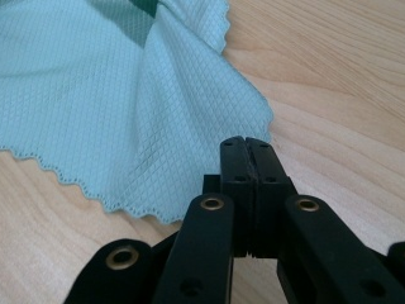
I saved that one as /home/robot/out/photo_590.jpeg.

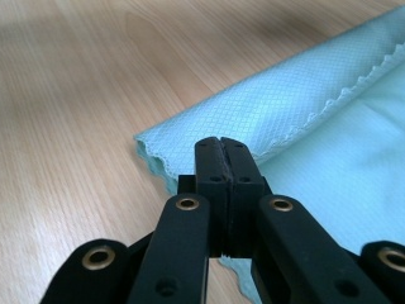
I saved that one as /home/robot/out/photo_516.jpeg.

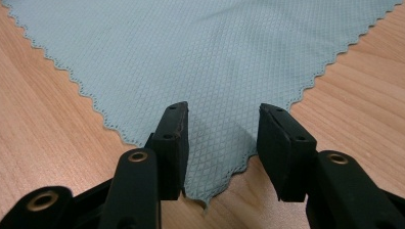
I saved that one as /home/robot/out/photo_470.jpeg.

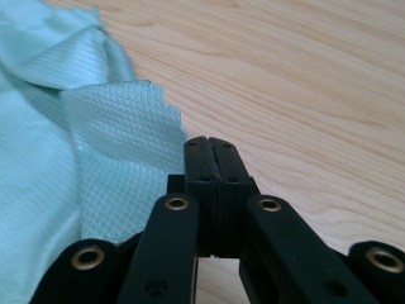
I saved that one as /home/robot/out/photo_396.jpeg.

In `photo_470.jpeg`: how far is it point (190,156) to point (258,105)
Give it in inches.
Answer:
Roughly 1.9 inches.
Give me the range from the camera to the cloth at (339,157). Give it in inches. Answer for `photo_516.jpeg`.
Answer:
6.1 inches.
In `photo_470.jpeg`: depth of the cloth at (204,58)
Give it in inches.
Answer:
The depth is 5.5 inches.
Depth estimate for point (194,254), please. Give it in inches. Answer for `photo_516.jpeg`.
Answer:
I'd estimate 2.2 inches.
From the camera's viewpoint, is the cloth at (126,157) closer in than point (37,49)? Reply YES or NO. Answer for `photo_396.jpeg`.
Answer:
YES
